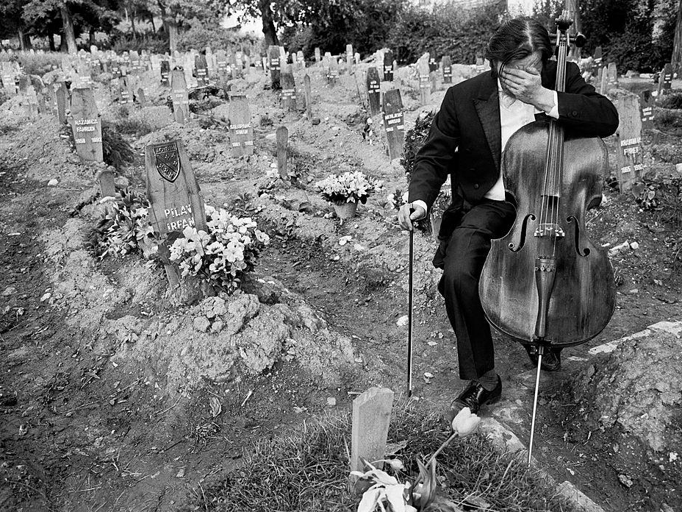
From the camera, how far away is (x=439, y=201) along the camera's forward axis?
6001 mm

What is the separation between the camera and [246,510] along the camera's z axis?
7.36 ft

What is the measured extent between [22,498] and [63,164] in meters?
6.63

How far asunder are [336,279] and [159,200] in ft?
6.34

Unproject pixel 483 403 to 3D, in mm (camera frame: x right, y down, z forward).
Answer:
(786, 816, 3109)

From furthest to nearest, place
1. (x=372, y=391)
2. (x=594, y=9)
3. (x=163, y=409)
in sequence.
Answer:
1. (x=594, y=9)
2. (x=163, y=409)
3. (x=372, y=391)

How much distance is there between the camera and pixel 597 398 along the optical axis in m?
3.09

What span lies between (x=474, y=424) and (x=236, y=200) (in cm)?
609

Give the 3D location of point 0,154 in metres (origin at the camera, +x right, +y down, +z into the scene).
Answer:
(-5.97, -1.77, 9.69)

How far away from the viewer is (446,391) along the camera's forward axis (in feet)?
11.6

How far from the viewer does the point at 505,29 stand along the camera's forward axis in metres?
2.93

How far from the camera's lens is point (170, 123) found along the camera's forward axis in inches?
474

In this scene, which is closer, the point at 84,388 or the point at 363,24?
the point at 84,388

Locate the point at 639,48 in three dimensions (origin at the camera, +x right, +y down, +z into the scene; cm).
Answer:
(1119, -778, 2115)

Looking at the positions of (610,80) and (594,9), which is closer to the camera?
(610,80)

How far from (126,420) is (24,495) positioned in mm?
714

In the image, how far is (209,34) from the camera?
39.9 m

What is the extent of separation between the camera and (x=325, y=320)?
4350mm

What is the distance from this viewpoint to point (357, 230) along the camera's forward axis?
246 inches

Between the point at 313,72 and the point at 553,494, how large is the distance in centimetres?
1938

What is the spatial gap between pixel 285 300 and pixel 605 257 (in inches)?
95.2

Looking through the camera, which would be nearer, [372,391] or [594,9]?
[372,391]

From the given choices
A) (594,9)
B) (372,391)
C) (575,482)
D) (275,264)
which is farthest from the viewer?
(594,9)
